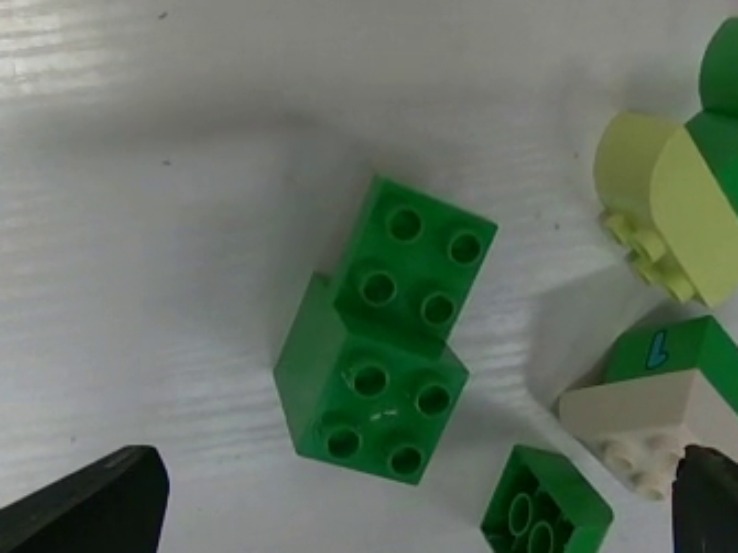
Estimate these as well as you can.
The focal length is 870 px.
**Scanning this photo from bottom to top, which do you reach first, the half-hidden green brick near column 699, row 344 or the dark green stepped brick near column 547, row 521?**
The dark green stepped brick

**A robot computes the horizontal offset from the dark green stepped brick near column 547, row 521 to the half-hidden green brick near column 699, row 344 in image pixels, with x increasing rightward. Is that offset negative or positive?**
Positive

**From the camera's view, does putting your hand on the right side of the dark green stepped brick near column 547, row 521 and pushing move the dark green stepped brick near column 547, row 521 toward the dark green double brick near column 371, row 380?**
Yes

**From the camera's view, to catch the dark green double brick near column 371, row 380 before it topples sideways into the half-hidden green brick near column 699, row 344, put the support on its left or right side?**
Right

